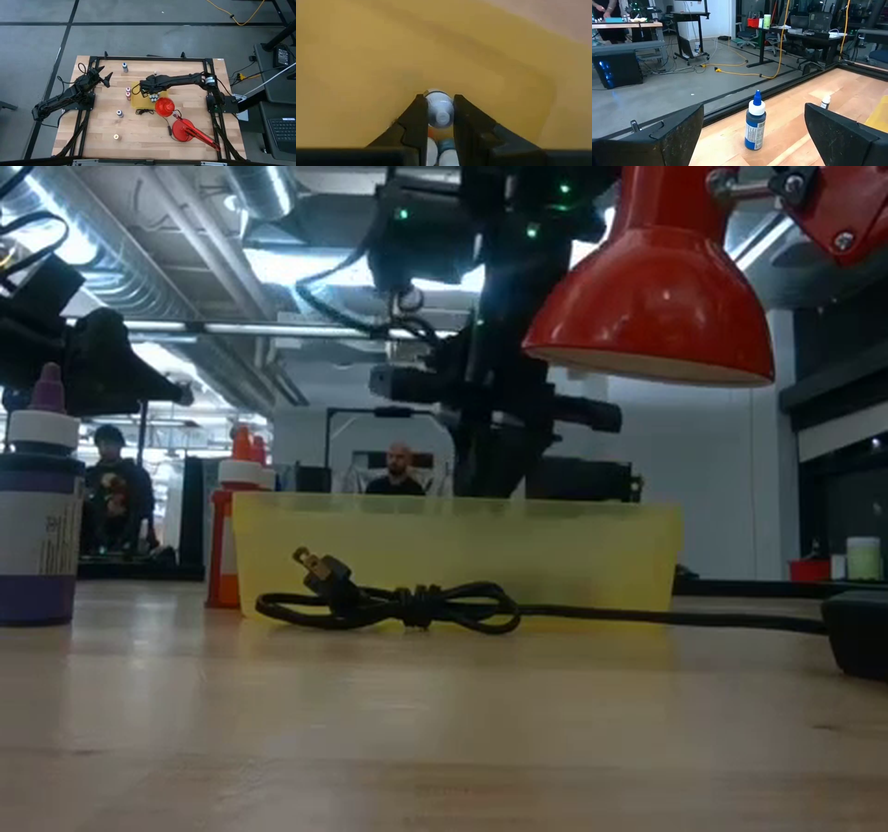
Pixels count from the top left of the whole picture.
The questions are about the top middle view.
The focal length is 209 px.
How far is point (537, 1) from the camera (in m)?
0.173
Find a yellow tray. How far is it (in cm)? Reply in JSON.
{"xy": [346, 61], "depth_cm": 17.3}
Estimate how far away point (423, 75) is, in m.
0.173
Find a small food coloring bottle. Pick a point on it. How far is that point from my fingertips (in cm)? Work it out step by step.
Where the fingertips would meet: at (442, 103), depth: about 10.9 cm
Small food coloring bottle: at (439, 108), depth: about 9.5 cm
Ahead = object depth - fingertip depth = 9.5 - 10.9 = -1.4 cm
Right of the fingertips: about -0.3 cm
Down from the fingertips: about 0.0 cm
Total distance = sqrt(ahead^2 + right^2 + down^2) = sqrt((-1.4)^2 + (-0.3)^2 + 0.0^2) = 1.4 cm
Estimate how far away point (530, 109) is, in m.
0.173
